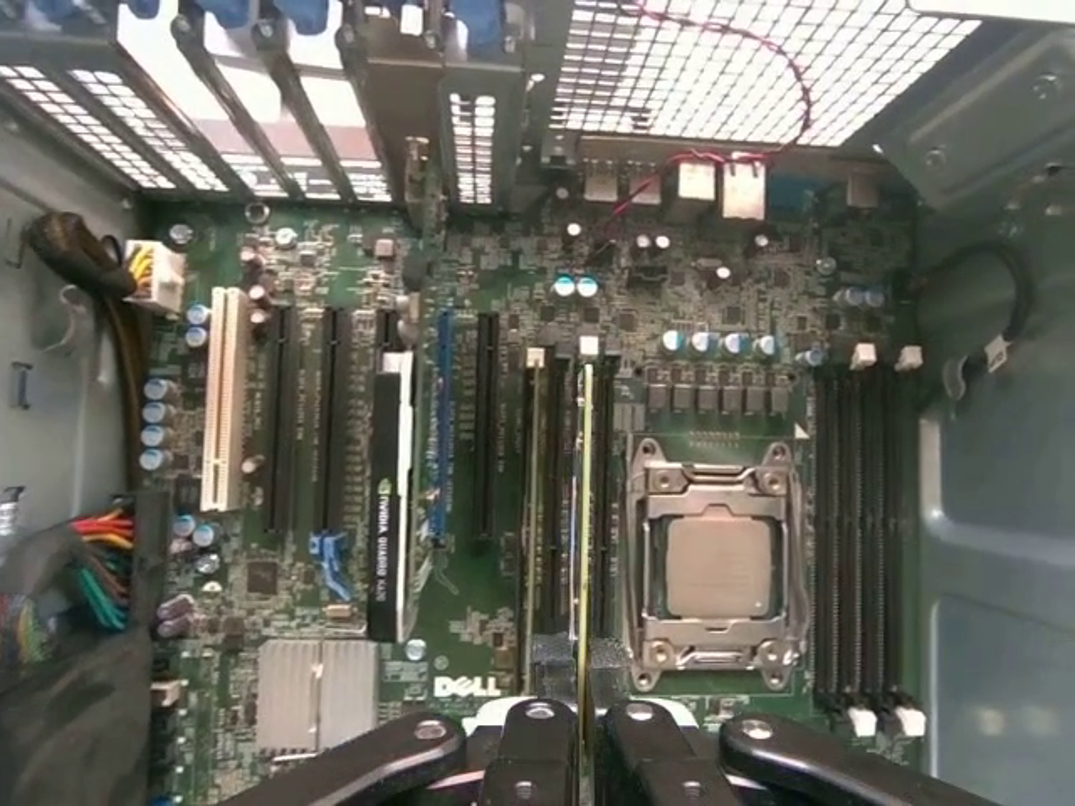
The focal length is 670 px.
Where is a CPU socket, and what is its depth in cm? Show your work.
Position in the image: (714, 580)
Edge pixels: (713, 465), (713, 670)
Span in the image = 670 - 465 = 205 px
Actual span ≈ 8.3 cm
Distance = focal length · actual span / span in the image = 670 · 8.3 / 205 = 27.1 cm
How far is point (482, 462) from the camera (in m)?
0.27
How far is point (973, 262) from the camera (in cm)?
25.7
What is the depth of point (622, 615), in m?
0.27
